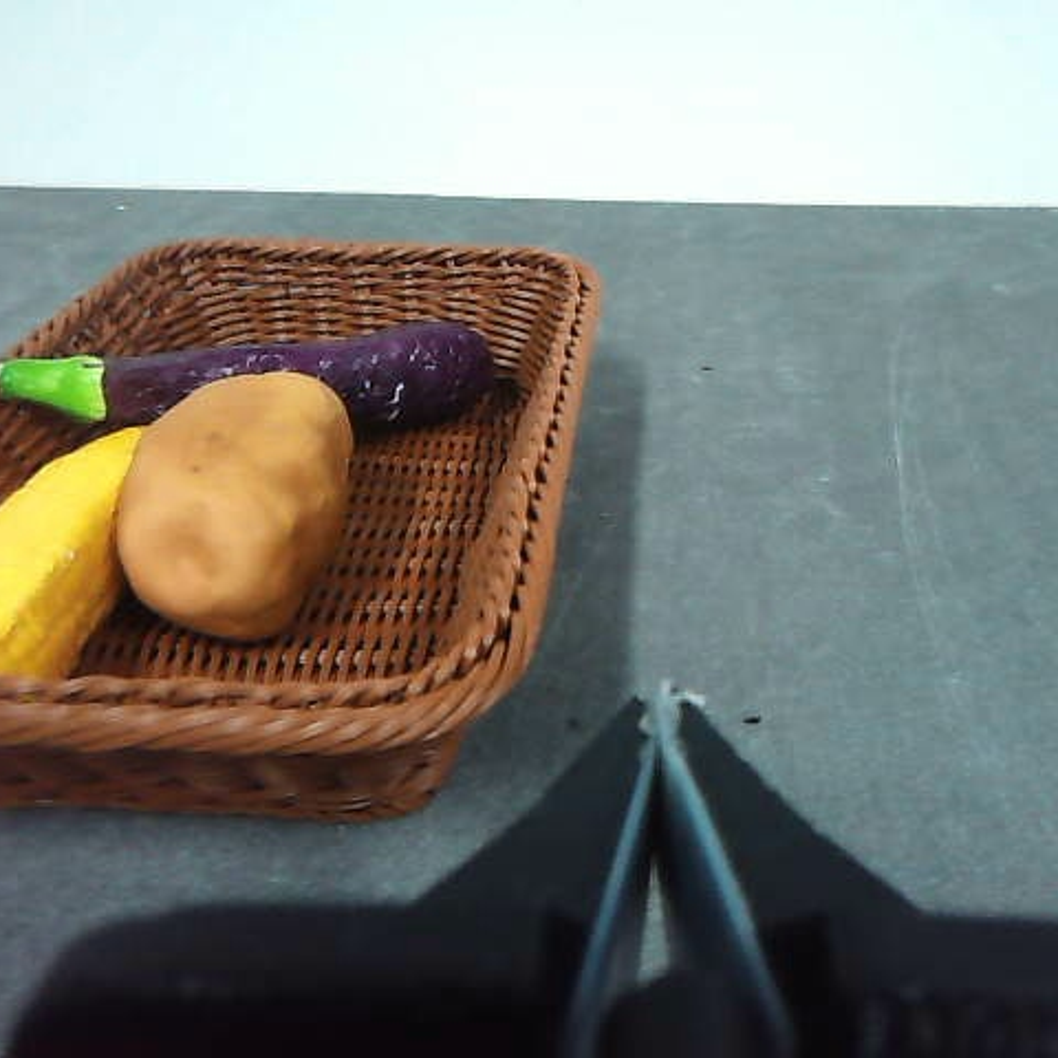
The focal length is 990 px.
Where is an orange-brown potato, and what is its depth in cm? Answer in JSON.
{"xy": [234, 497], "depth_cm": 26.8}
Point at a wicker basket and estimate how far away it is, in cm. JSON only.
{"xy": [336, 717], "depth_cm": 20.7}
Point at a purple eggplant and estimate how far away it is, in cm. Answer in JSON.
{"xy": [415, 373], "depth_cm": 37.5}
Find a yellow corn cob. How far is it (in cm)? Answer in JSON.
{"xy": [31, 574], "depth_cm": 25.4}
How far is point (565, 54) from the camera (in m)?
0.66
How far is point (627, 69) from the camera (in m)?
0.67
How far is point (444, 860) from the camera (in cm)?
25.1
